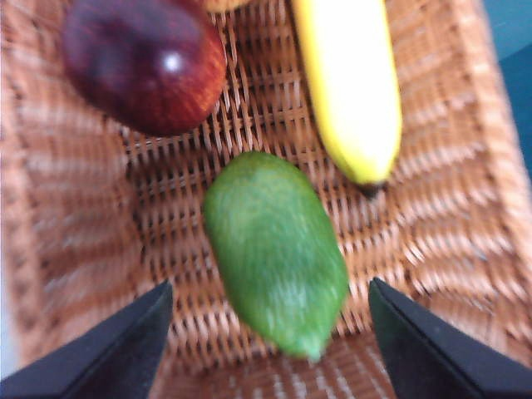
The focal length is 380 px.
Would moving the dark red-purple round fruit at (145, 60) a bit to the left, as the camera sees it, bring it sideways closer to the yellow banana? No
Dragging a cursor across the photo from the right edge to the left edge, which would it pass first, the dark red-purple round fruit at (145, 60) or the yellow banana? The yellow banana
